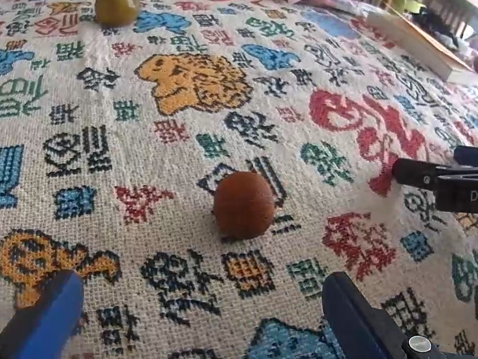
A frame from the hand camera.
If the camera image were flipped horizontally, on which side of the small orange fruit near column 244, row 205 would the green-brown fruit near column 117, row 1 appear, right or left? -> right
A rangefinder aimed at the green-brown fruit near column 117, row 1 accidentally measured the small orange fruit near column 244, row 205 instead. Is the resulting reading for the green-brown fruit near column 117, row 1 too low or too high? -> too low
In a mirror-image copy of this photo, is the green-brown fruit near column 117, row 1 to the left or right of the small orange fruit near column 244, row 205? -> right
